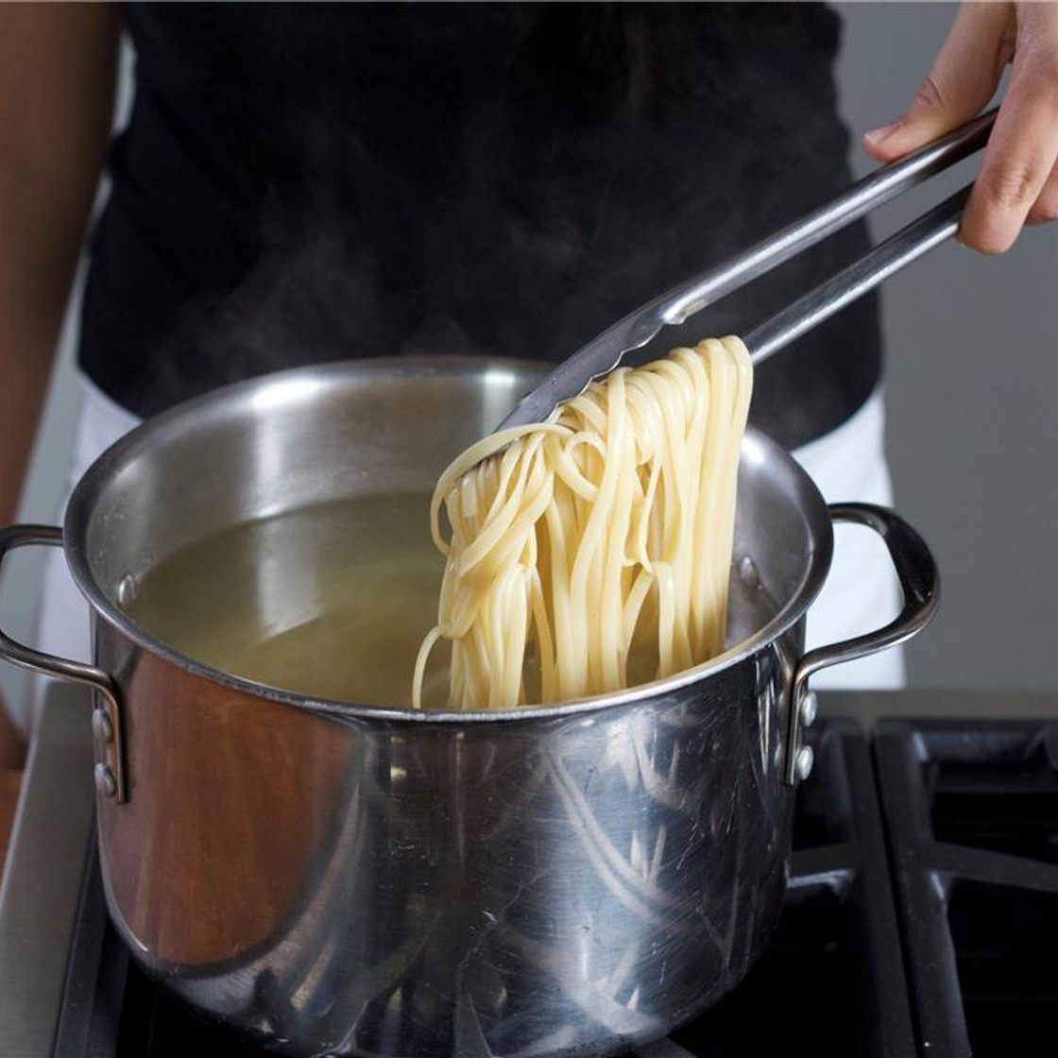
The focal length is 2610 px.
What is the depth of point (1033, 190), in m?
0.881
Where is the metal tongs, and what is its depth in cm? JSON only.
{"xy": [774, 257], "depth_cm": 84.9}
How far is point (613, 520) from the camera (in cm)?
89.6
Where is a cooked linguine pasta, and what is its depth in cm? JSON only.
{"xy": [592, 537], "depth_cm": 89.2}
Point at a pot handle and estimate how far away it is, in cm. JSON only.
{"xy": [869, 641], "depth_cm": 80.9}
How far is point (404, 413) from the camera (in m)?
0.980
